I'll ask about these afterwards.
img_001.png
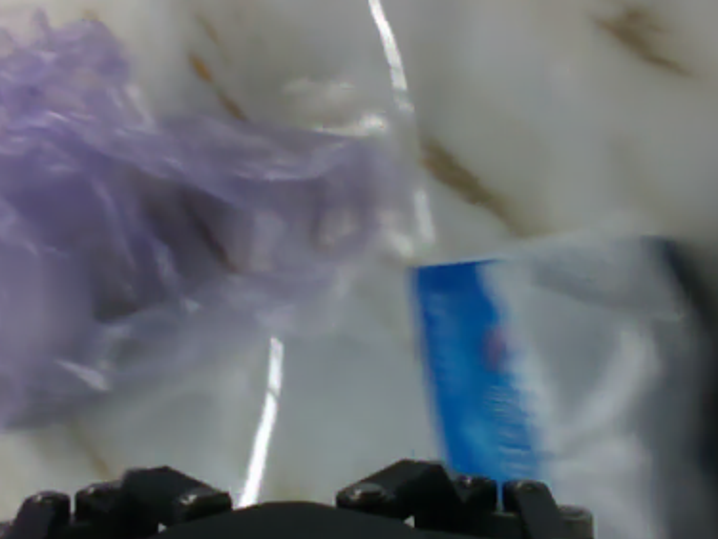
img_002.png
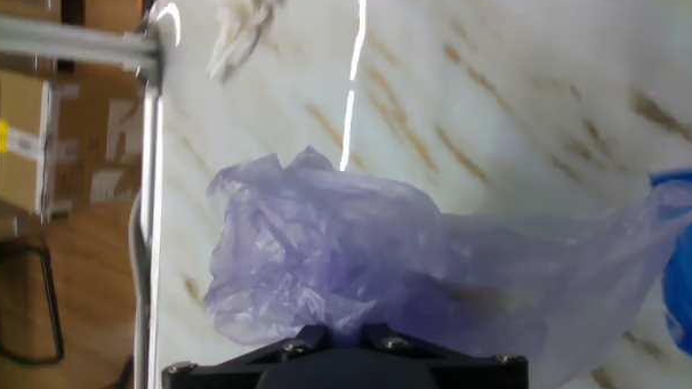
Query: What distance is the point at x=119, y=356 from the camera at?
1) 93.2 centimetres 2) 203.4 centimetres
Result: 2
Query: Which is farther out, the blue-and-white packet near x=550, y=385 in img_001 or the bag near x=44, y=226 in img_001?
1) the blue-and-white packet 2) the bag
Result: 2
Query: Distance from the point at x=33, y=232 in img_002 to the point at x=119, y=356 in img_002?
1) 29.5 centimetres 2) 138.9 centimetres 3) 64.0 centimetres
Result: 3
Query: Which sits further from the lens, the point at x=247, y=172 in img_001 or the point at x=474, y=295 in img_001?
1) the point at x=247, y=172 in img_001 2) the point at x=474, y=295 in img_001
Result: 1
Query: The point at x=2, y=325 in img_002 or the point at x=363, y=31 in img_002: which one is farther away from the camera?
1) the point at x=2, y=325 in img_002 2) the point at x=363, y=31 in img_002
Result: 1
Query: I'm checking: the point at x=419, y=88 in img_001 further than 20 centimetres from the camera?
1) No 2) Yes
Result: 2
